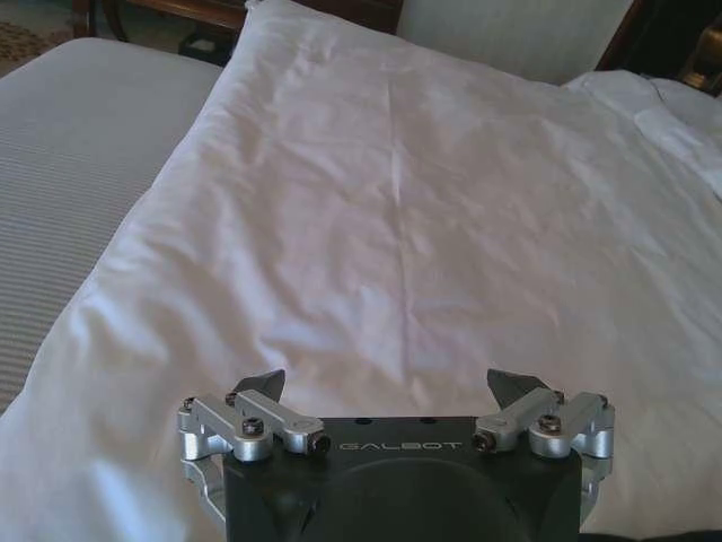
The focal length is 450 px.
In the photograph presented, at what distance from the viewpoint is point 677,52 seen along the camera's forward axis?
9.545 ft

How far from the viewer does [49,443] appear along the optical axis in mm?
278

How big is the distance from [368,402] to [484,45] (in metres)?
3.388

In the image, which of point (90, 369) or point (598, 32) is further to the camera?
point (598, 32)

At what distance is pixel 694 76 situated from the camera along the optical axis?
2.073m

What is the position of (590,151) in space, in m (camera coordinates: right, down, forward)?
(0.480, -0.266, 0.936)

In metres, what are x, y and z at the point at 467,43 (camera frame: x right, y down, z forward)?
(0.733, -1.652, 3.119)

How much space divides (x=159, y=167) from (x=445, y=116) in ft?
1.847

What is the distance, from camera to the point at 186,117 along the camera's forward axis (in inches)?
39.64

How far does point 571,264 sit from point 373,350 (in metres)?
0.343

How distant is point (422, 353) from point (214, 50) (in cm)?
264.0

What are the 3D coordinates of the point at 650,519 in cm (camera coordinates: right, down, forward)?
(22.5, 19.0, 34.7)

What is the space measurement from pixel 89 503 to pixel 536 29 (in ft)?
11.909

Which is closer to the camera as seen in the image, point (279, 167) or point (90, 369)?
point (90, 369)

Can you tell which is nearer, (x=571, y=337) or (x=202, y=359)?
(x=202, y=359)

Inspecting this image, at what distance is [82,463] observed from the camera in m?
0.271

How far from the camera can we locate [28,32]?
7.064ft

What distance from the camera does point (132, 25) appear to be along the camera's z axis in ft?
8.379

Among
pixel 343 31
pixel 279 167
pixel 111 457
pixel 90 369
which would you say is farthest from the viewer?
pixel 343 31

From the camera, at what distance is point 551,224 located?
26.27 inches

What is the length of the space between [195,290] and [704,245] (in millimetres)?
812

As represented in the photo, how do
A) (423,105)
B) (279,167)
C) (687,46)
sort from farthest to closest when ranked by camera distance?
(687,46) → (423,105) → (279,167)

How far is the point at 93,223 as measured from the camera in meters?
0.683
